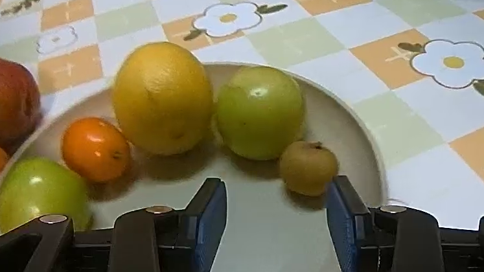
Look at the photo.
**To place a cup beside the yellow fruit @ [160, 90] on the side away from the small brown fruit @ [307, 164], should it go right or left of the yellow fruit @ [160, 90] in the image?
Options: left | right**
left

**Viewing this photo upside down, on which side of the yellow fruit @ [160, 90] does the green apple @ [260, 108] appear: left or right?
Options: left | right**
left

